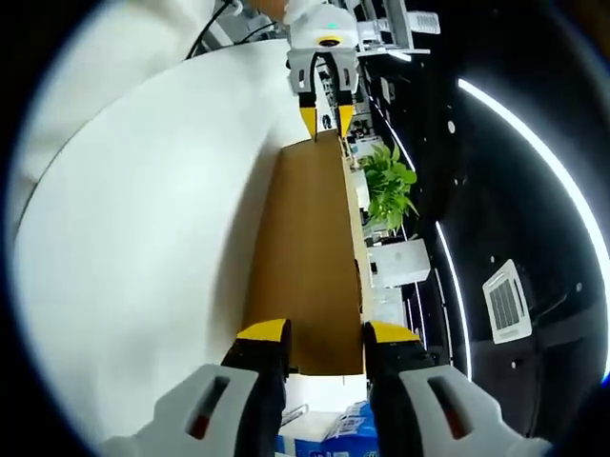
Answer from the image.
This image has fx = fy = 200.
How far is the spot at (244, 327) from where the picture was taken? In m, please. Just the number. 0.137
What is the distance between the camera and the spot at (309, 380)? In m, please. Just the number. 0.225
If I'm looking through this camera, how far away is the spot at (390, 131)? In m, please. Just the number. 4.796
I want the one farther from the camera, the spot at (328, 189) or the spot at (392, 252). spot at (392, 252)
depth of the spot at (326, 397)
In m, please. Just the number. 0.267
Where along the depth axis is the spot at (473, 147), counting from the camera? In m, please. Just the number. 2.084
